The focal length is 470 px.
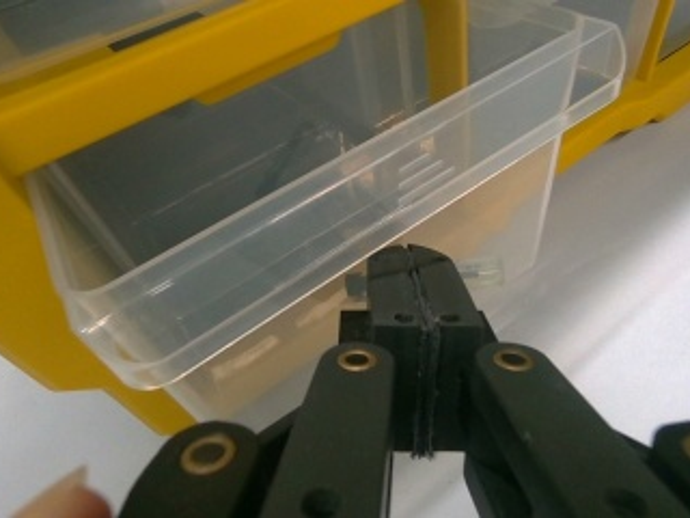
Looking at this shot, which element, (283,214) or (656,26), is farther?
(656,26)

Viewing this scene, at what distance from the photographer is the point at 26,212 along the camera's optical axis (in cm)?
8.8

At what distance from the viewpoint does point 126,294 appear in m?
0.066

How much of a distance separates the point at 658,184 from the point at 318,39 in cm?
17.8

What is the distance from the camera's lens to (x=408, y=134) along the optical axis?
8.2 cm

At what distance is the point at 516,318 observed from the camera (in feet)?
0.576

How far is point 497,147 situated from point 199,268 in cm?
6.4

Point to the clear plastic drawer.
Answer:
[328,203]

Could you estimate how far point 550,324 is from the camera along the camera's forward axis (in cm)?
17.1

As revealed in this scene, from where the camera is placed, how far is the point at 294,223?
0.077m

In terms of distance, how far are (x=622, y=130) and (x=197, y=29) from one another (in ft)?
0.673

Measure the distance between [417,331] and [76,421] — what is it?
0.163 metres

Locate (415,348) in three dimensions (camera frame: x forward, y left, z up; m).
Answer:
(0.077, -0.012, -0.015)

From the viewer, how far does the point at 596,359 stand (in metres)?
0.159

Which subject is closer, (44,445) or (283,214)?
(283,214)

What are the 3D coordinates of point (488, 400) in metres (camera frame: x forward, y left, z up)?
(0.064, -0.020, -0.020)

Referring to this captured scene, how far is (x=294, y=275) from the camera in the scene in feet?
0.265
